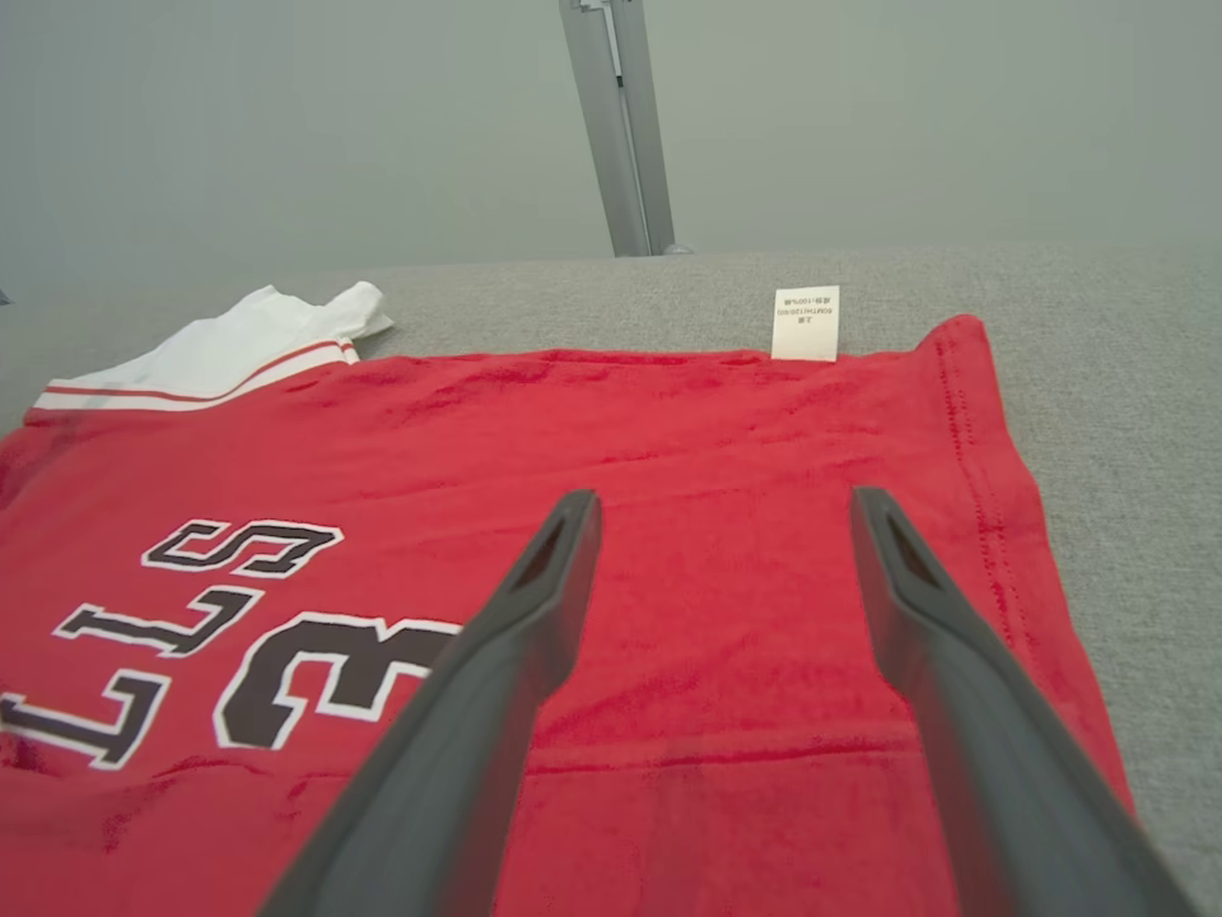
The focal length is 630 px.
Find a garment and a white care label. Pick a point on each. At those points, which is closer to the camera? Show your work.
Garment: pixel (189, 577), depth ≈ 20.5 cm
White care label: pixel (806, 307), depth ≈ 25.6 cm
Comparison: 20.5 < 25.6
Closer: garment
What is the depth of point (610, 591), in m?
0.184
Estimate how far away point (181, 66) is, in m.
0.632
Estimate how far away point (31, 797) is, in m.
0.153
